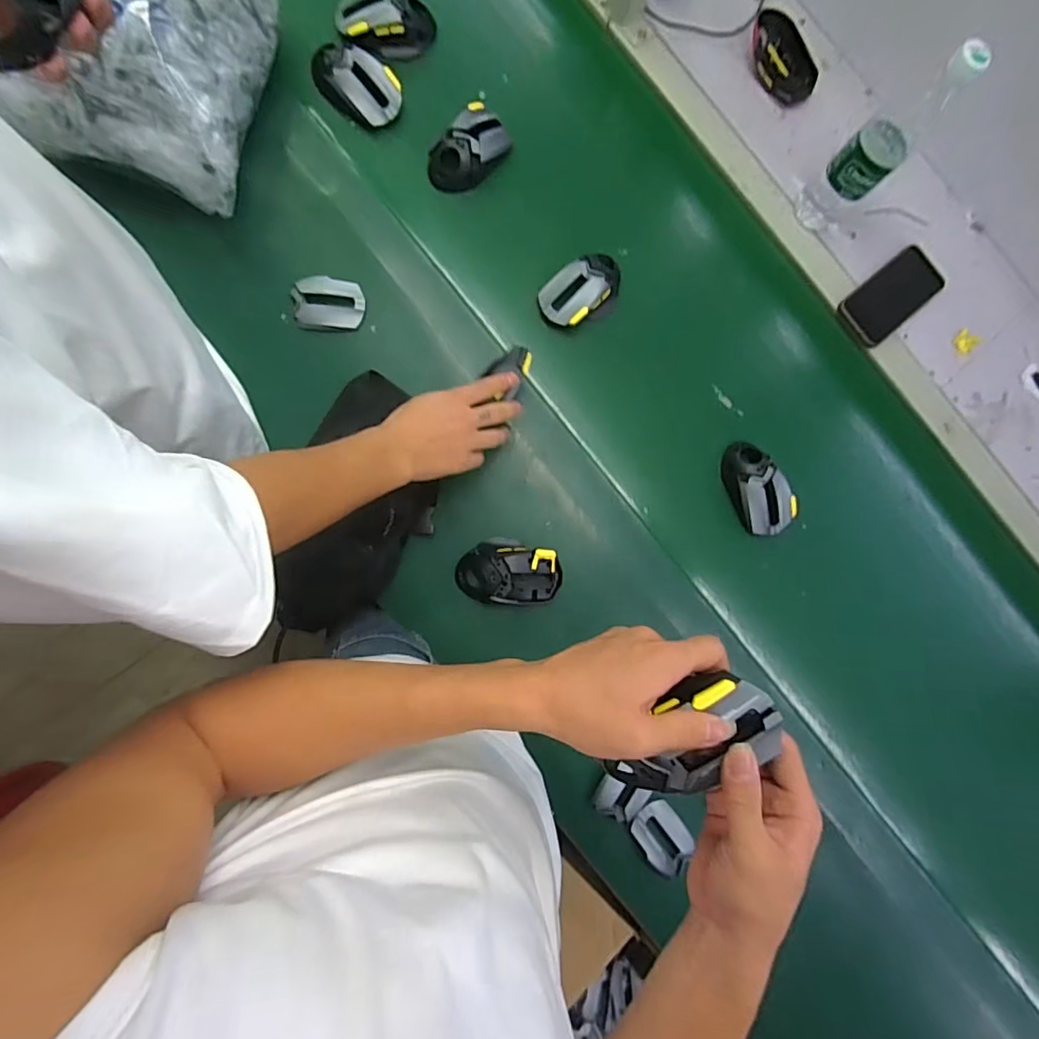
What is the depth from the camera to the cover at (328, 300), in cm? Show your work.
Edge pixels: (292, 303), (366, 303)
Actual span parallel to the image plane: about 8.5 cm
Apparent span = 366 - 292 = 74 px
Focal length: about 550 px
Distance = focal length * actual span / apparent span = 550 * 8.5 / 74 = 63.2 cm
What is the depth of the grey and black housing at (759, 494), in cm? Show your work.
Edge pixels: (732, 442), (781, 532)
Actual span parallel to the image plane: about 12.7 cm
Apparent span = sqrt((781 - 732)^2 + (532 - 442)^2) = 102 px
Distance = focal length * actual span / apparent span = 550 * 12.7 / 102 = 68.5 cm
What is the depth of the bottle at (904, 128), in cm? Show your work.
Edge pixels: (977, 39), (808, 229)
Actual span parallel to the image plane: about 29.4 cm
Apparent span = sqrt((977 - 808)^2 + (229 - 39)^2) = 254 px
Distance = focal length * actual span / apparent span = 550 * 29.4 / 254 = 63.7 cm
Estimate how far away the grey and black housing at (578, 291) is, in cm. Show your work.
Edge pixels: (541, 317), (616, 262)
Actual span parallel to the image plane: about 11.3 cm
Apparent span = sqrt((616 - 541)^2 + (317 - 262)^2) = 93 px
Distance = focal length * actual span / apparent span = 550 * 11.3 / 93 = 66.8 cm
